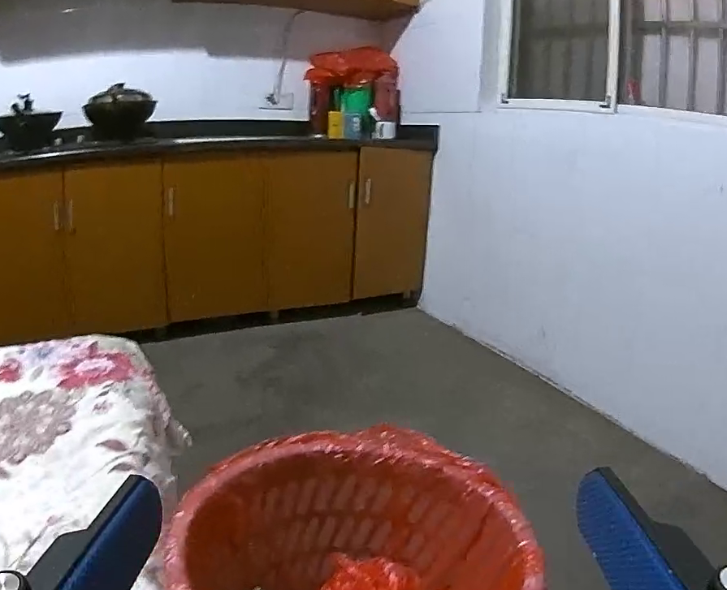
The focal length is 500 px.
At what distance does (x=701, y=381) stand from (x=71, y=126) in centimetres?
255.8

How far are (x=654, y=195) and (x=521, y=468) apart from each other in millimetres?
860

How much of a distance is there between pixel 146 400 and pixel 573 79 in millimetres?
1827

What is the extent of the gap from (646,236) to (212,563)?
4.574 feet

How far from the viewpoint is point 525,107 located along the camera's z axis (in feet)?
5.516

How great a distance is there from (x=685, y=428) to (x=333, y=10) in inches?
92.49

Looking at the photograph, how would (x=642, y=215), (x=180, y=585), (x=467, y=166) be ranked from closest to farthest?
(x=180, y=585) → (x=642, y=215) → (x=467, y=166)

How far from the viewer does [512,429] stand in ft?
4.559

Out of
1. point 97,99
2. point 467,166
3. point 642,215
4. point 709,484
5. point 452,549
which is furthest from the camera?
point 467,166

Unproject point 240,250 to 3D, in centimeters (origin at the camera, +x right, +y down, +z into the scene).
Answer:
(-47.3, -17.6, 189.8)

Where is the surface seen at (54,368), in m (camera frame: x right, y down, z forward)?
(-0.395, 0.086, 0.548)

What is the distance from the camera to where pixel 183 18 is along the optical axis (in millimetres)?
1984

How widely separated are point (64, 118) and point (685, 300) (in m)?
2.457

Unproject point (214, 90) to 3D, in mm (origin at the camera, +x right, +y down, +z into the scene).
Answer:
(-698, -974, 2161)

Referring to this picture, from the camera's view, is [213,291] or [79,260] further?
[213,291]

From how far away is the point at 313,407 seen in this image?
147.3 centimetres

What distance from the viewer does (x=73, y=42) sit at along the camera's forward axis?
1.773 metres

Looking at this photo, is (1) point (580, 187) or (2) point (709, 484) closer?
(2) point (709, 484)

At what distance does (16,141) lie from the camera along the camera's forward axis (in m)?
1.559

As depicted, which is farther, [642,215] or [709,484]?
[642,215]

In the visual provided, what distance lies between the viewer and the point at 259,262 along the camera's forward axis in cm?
195.1

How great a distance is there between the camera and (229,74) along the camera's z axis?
7.122 ft

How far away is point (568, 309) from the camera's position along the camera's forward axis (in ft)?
5.207
